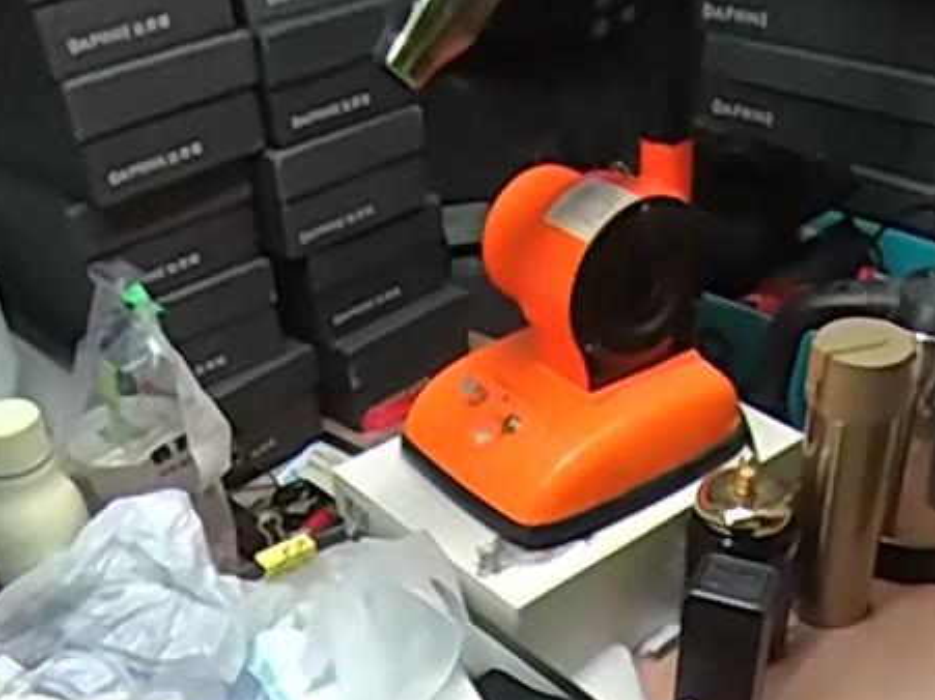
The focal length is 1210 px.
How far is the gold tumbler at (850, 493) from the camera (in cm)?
88.1
